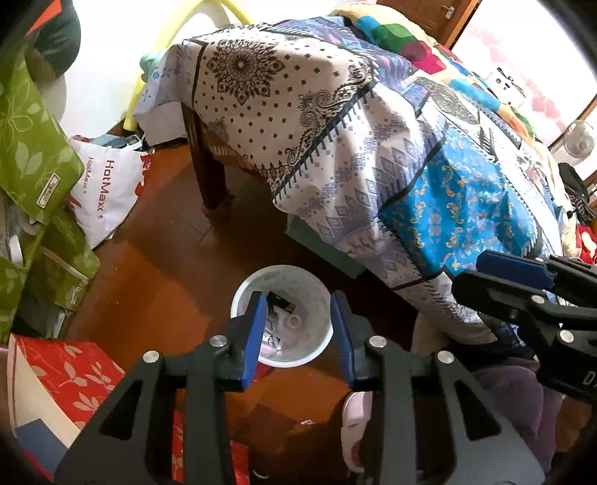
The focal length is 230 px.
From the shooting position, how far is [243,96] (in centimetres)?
23.6

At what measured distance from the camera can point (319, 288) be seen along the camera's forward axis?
41.4 centimetres

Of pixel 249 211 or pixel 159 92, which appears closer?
pixel 159 92

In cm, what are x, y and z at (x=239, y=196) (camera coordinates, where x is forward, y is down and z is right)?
(66.4, -13.2, -17.8)

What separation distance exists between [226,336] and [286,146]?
22.1 centimetres

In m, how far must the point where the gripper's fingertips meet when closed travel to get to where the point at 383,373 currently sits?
0.075

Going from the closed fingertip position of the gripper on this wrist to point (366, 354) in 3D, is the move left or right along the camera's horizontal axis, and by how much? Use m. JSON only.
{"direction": "right", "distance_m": 0.024}

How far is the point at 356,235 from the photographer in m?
0.280

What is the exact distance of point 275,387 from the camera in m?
0.485

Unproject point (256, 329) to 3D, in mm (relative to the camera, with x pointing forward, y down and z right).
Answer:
(92, 38, -18)

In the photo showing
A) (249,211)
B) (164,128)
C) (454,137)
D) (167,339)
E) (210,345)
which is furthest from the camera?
(249,211)

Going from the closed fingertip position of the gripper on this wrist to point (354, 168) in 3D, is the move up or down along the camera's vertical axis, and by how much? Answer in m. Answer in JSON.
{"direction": "up", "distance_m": 0.111}

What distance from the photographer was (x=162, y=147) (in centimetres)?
67.8

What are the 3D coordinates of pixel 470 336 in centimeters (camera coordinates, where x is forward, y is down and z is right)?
(31.4, 18.1, 32.3)

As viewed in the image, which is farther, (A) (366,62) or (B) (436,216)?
(B) (436,216)

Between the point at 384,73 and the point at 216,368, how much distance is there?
1.118 feet

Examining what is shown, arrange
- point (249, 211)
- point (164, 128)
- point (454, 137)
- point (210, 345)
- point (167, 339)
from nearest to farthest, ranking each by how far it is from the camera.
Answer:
1. point (210, 345)
2. point (454, 137)
3. point (164, 128)
4. point (167, 339)
5. point (249, 211)

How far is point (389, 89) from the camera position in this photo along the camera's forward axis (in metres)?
0.204

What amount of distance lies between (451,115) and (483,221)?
0.191m

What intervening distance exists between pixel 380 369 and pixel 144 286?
632 mm

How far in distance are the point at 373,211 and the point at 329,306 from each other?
0.216 meters

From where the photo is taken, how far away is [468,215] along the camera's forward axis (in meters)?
0.232

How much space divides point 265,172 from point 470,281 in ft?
0.847

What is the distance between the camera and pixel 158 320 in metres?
0.485

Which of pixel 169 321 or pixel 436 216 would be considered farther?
pixel 169 321

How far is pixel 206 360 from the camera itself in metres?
0.066

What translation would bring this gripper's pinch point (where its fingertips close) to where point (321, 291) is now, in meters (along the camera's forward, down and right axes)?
(0.282, 0.058, 0.040)
